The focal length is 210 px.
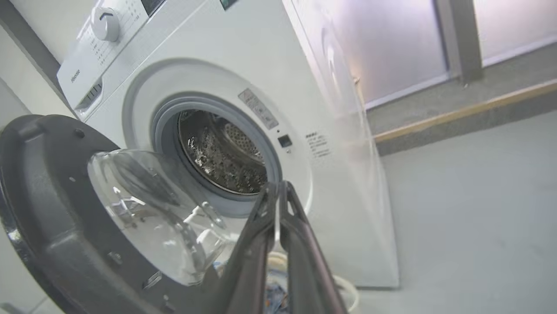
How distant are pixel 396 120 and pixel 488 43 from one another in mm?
530

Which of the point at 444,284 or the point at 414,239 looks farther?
the point at 414,239

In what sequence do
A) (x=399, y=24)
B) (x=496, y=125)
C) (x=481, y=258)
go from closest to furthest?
(x=481, y=258), (x=496, y=125), (x=399, y=24)

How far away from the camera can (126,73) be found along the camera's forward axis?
0.429 metres

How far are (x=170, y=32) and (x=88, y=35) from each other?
0.786ft

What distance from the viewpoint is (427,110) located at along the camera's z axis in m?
0.932

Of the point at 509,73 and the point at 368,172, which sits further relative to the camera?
the point at 509,73

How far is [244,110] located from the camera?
0.390 metres

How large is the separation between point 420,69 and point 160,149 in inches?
48.93

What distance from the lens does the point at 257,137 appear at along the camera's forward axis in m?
0.406

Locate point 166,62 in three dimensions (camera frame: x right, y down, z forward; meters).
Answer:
(-0.196, -0.165, 0.376)

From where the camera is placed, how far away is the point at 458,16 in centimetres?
84.5

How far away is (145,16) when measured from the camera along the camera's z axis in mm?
348

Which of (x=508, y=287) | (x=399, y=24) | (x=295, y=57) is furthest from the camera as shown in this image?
(x=399, y=24)

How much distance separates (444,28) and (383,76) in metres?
0.320

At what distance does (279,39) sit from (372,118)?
0.984 metres

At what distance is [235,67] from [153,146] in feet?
1.056

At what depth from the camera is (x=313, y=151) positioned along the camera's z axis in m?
0.368

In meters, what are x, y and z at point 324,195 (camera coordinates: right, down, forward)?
(0.094, 0.078, 0.414)

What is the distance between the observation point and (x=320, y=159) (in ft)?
1.221

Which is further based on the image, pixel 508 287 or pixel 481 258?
pixel 481 258

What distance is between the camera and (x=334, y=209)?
1.395 ft

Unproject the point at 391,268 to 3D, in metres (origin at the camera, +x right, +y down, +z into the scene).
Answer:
(0.260, 0.255, 0.472)
